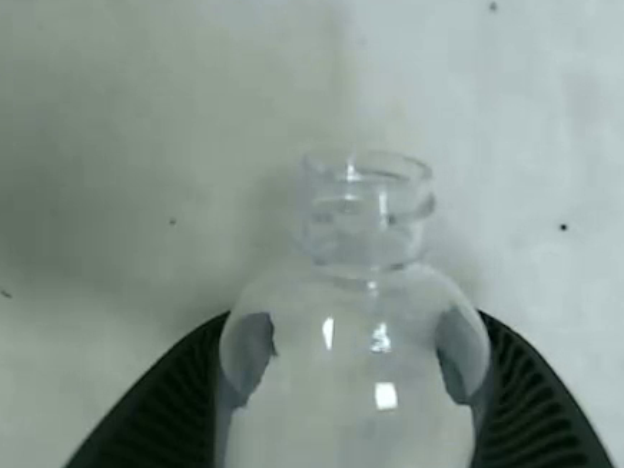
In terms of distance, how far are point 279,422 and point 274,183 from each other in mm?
48

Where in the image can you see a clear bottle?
(359, 198)

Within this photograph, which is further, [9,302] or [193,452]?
[9,302]

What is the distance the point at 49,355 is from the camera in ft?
0.464

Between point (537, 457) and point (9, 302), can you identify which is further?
point (9, 302)

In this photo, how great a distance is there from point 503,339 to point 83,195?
8.3cm

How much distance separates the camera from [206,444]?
0.099 metres

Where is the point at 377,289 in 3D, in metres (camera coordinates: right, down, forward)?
(0.012, 0.010, 0.120)

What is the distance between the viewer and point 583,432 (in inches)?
3.64

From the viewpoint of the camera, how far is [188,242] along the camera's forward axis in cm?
12.8

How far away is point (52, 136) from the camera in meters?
0.122

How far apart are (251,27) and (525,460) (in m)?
0.081

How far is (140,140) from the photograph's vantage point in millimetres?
121

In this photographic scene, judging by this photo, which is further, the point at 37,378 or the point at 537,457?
the point at 37,378

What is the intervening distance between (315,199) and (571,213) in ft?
0.154

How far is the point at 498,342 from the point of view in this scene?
0.117 metres

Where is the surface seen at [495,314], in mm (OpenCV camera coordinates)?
(36, 16, 124)

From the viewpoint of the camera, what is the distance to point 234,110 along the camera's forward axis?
11.7 centimetres
